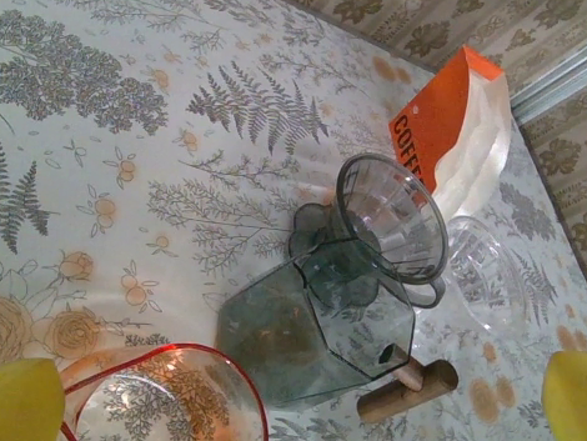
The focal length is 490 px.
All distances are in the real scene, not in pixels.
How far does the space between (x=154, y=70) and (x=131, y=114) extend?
5.3cm

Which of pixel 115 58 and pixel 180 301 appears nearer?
pixel 180 301

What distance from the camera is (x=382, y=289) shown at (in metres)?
0.307

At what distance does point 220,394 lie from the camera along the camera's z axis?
0.281 metres

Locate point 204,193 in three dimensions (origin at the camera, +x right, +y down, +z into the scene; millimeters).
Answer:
(-67, -21, 365)

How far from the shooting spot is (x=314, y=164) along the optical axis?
1.500ft

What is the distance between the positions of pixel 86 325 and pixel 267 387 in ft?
0.366

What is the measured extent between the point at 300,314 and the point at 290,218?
6.32 inches

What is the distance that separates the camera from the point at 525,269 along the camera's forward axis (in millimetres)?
619

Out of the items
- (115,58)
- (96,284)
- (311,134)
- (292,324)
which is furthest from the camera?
(311,134)

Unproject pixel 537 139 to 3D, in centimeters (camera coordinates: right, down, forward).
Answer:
(44.1, -14.7, 86.8)

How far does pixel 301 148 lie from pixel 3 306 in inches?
11.10

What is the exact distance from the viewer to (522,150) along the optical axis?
795 mm

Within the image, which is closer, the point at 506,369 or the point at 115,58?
the point at 115,58

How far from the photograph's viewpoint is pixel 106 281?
0.293 m

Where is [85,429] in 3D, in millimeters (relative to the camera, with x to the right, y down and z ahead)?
(-108, 108, 254)

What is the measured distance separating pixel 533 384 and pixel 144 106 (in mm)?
475

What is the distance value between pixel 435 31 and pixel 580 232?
0.407 m

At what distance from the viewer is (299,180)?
43.4 centimetres

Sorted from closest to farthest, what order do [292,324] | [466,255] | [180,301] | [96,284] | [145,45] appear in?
1. [292,324]
2. [96,284]
3. [180,301]
4. [145,45]
5. [466,255]

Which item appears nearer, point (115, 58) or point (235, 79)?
point (115, 58)

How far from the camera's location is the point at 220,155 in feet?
1.284

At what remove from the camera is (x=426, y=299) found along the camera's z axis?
14.73 inches
